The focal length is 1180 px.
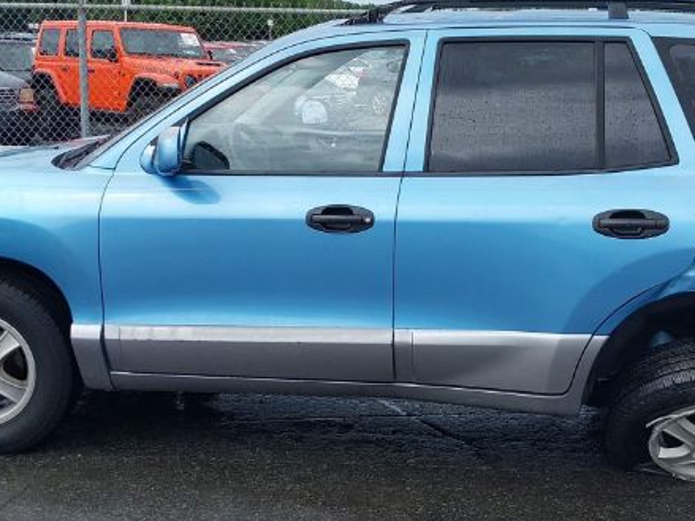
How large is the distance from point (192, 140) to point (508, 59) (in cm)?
124

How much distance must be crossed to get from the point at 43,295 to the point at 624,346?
2277 mm

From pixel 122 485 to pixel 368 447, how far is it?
3.41ft

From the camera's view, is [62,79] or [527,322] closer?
[527,322]

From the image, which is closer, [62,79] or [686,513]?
[686,513]

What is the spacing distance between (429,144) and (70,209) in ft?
4.54

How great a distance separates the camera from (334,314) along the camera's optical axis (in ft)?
14.5

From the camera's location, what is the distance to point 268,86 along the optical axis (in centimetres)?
456

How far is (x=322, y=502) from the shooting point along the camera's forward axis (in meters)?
4.44

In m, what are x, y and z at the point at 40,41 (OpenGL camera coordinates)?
(-4.49, 3.20, -17.47)

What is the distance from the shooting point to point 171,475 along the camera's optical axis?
15.4ft

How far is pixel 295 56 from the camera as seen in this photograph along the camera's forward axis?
14.9ft

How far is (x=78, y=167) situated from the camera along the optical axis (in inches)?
185

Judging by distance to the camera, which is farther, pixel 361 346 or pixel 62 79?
pixel 62 79

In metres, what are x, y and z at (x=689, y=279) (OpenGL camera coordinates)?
(1.22, -0.07, -4.15)

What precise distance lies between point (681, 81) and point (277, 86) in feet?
5.00

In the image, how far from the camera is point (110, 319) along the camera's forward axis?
4.58 meters

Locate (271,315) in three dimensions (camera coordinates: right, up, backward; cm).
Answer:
(-28, -21, -445)

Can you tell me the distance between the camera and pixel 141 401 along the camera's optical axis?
5.59 m

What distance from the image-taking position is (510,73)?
443 centimetres

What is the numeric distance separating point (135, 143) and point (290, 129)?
0.60m
